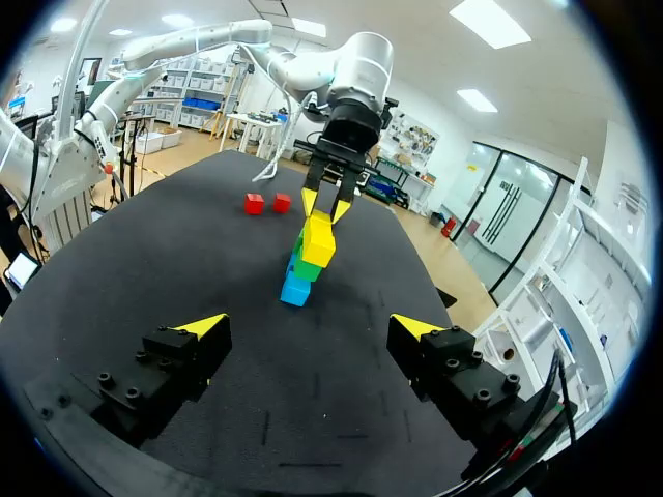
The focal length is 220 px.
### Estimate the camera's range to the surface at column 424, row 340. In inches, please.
2.6 in

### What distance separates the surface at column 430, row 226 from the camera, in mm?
4148 mm

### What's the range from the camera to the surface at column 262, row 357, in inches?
7.8 in

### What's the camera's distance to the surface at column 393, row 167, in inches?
158.8 in

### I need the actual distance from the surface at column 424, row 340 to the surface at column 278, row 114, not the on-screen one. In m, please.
3.677 m

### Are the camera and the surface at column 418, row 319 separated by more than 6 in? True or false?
True

